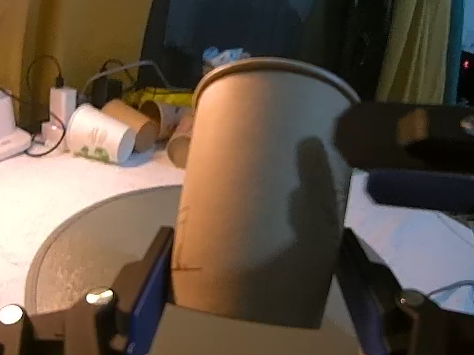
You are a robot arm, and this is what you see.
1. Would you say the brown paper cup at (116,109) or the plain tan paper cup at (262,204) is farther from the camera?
brown paper cup
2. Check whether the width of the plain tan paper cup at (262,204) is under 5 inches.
Yes.
